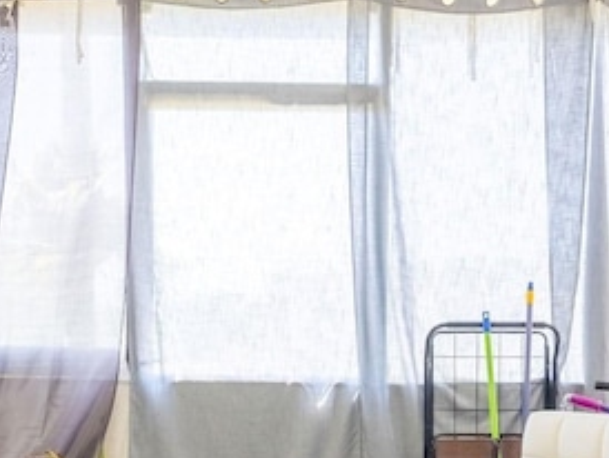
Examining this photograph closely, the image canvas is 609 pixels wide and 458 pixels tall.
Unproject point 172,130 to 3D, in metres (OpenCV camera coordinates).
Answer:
(-0.53, -0.37, 2.60)

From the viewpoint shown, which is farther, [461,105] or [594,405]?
[461,105]

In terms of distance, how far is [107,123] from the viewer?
256 centimetres

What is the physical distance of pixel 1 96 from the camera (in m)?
2.51

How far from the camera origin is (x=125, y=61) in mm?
2598

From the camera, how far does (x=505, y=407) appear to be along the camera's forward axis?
2.52 meters

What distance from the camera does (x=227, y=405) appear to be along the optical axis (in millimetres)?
2434

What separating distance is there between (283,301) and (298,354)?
22 cm

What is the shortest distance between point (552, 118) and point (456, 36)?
1.60 ft

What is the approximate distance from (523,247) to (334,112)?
910 mm

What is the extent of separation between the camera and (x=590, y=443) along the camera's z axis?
5.82 ft

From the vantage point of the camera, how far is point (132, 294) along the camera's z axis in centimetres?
247

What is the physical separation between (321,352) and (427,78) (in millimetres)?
1144

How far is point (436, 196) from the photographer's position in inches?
104

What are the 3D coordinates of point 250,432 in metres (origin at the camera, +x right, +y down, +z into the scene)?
(-0.22, 0.80, 2.43)

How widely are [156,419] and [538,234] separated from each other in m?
1.66

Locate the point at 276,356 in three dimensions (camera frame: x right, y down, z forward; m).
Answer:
(-0.11, 0.51, 2.49)

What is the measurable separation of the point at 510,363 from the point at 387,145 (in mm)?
983

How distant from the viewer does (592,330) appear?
260 cm
